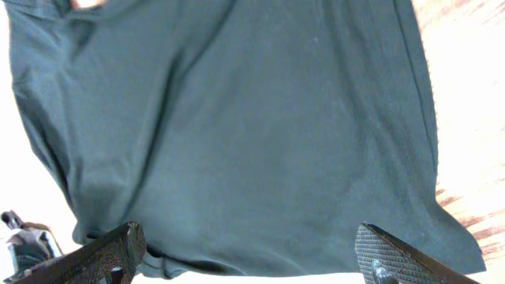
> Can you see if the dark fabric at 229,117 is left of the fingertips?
yes
